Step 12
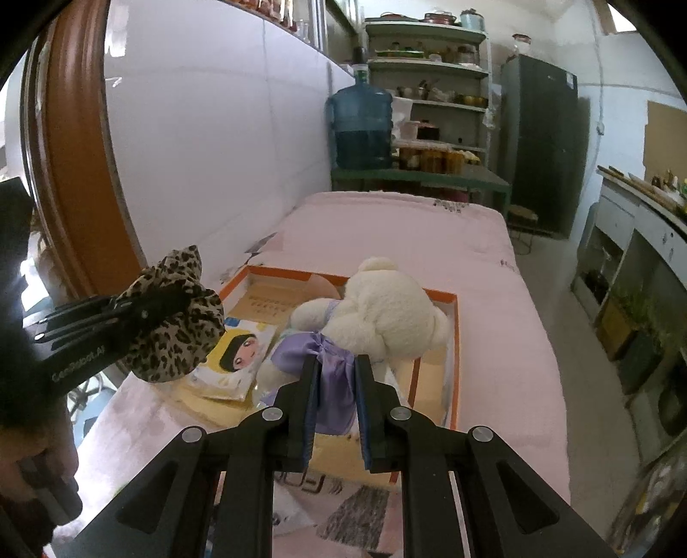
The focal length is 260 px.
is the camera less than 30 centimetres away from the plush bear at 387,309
Yep.
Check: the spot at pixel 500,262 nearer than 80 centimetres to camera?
Yep.
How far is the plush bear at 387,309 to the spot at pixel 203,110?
45.6 centimetres
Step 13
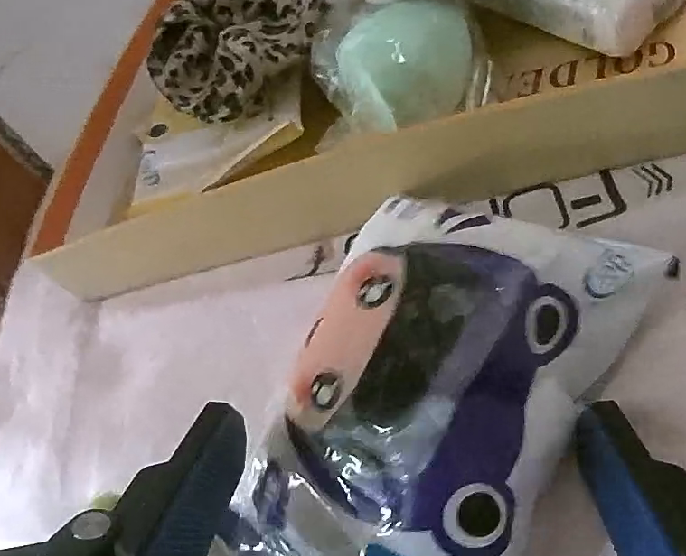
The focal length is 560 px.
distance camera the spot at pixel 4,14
29.4 centimetres from the camera.
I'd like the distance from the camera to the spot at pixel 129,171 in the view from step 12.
23.3 centimetres or so.
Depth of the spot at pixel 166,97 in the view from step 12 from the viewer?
The camera is 24.5 centimetres from the spot at pixel 166,97 in the view from step 12.
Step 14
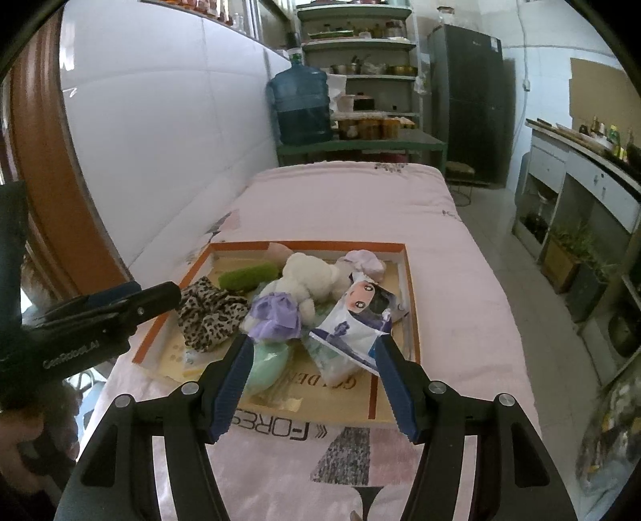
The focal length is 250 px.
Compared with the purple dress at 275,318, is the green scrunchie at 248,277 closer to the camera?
Nope.
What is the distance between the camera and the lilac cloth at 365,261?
Roughly 29.0 centimetres.
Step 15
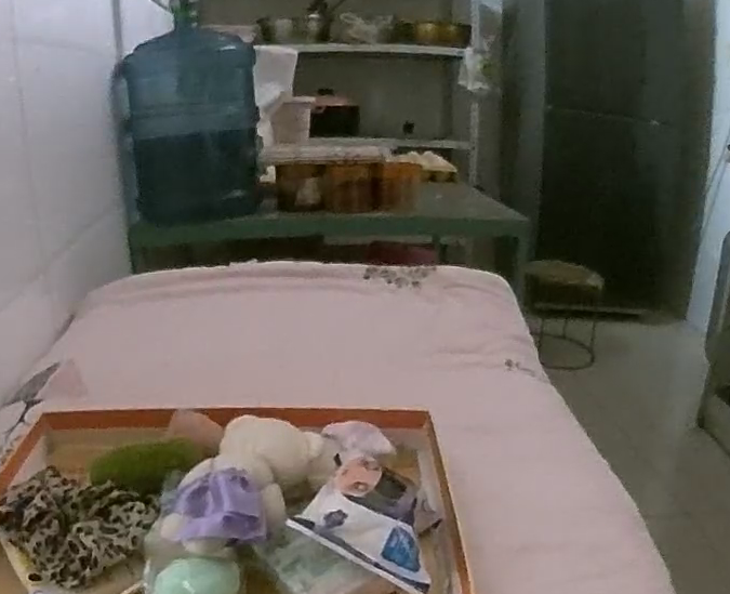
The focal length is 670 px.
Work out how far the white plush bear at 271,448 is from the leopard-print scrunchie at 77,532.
That's roughly 12.0 centimetres.
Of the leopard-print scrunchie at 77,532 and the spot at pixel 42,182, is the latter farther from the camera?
Yep.
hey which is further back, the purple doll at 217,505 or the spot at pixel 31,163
The spot at pixel 31,163 is more distant.
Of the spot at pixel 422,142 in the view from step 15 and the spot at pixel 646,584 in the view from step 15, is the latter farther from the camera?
Nope.
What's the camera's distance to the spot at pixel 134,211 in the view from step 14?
About 30.7 centimetres.
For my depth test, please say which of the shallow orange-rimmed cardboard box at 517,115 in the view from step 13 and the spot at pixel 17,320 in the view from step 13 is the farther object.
The more distant is the spot at pixel 17,320 in the view from step 13.
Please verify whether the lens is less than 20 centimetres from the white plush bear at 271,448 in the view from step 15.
Nope.
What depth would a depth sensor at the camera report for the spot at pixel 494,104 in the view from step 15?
About 247.5 centimetres from the camera.
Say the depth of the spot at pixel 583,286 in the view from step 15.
Roughly 202.7 centimetres from the viewpoint.
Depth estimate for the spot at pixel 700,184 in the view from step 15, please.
The spot at pixel 700,184 in the view from step 15 sits about 240.3 centimetres away.
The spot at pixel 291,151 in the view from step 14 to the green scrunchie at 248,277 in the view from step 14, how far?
They're about 96.9 centimetres apart.
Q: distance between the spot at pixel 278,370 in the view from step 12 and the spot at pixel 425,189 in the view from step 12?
That's roughly 171.6 centimetres.
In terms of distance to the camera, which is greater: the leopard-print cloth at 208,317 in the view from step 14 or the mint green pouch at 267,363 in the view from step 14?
The leopard-print cloth is the farther one.
